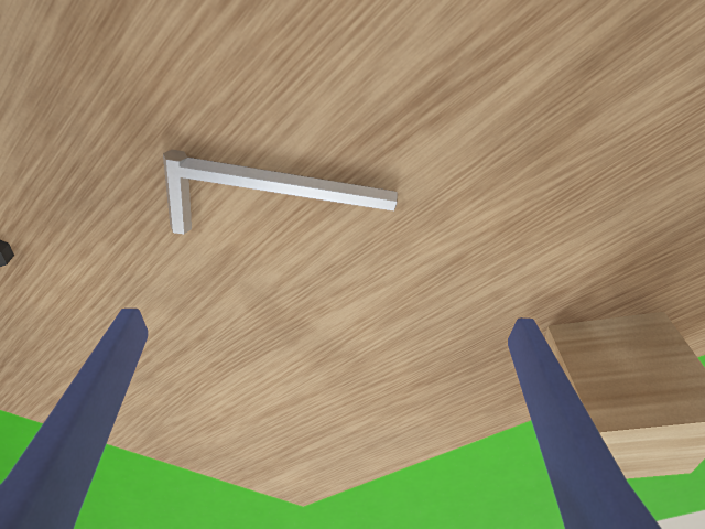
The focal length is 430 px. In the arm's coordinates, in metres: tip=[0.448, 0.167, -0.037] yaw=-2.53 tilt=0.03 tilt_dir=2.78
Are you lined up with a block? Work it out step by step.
Block: pixel (638, 389)
Where the gripper would land: (332, 244)
Offset right in the picture: about 0.115 m
Offset up in the picture: about -0.038 m
Picture right, in the arm's axes = (cos(yaw), sin(yaw)) = (cos(-2.53), sin(-2.53)) = (-0.819, -0.574)
Picture up, in the arm's axes = (-sin(yaw), cos(yaw)) = (0.574, -0.819)
Move = offset right * picture right + offset up * picture up = 0.115 * (-0.819, -0.574) + (-0.038) * (0.574, -0.819) = (-0.116, -0.035) m
Goal = tip + move = (0.448, 0.167) + (-0.116, -0.035) = (0.332, 0.132) m
Distance to move = sqrt((-0.116)^2 + (-0.035)^2) = 0.121 m
Lined up (within 0.02 m)? 0.121 >= 0.02, so no
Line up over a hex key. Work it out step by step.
Hex key: pixel (257, 180)
Where the gripper would land: (332, 244)
Offset right in the picture: about -0.023 m
Offset up in the picture: about 0.030 m
Picture right, in the arm's axes = (cos(yaw), sin(yaw)) = (cos(-2.53), sin(-2.53)) = (-0.819, -0.574)
Picture up, in the arm's axes = (-sin(yaw), cos(yaw)) = (0.574, -0.819)
Move = offset right * picture right + offset up * picture up = -0.023 * (-0.819, -0.574) + 0.030 * (0.574, -0.819) = (0.036, -0.011) m
Goal = tip + move = (0.448, 0.167) + (0.036, -0.011) = (0.484, 0.156) m
Distance to move = sqrt(0.036^2 + (-0.011)^2) = 0.038 m
Lined up before moving (within 0.02 m)? 0.038 >= 0.02, so no
